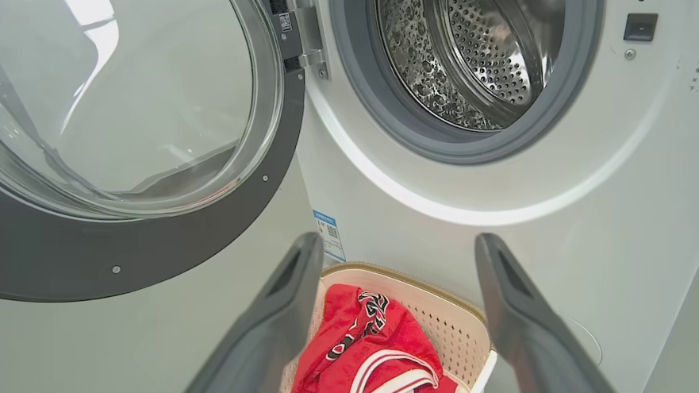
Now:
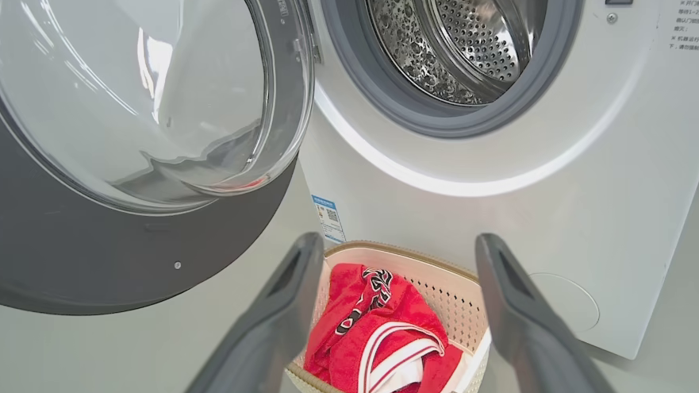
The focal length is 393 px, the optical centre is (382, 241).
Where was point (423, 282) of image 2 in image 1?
[420, 309]
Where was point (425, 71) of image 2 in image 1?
[435, 90]
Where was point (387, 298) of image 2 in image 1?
[382, 325]
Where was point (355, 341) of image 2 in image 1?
[345, 368]
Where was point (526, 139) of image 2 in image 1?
[534, 170]
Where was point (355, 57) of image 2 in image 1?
[363, 76]
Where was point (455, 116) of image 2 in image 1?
[463, 142]
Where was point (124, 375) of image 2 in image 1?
[108, 384]
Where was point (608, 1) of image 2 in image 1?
[626, 37]
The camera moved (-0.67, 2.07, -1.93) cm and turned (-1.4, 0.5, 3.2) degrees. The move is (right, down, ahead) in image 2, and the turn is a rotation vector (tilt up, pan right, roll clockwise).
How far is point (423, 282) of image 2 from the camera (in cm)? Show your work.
In image 1: (420, 309)
Lens distortion: small
Corrected for the turn = (420, 309) rotated by (1.4, -0.5, -3.2) degrees = (420, 297)
Shift in y = 297 - 282 = 15 px
Pixels from centre = 297 - 241 = 56 px
Depth = (focal length * move down - pixels from centre * move ahead) / shift = (393 * 2.07 - 56 * (-1.93)) / 15 = (813.51 - (-108.08)) / 15 = 921.59 / 15 = 61.4 cm
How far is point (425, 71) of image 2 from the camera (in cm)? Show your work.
In image 1: (435, 90)
Lens distortion: small
Corrected for the turn = (435, 90) rotated by (1.4, -0.5, -3.2) degrees = (423, 76)
Shift in y = 76 - 71 = 5 px, too small to triangulate
Depth by eye ≈ 52.6 cm
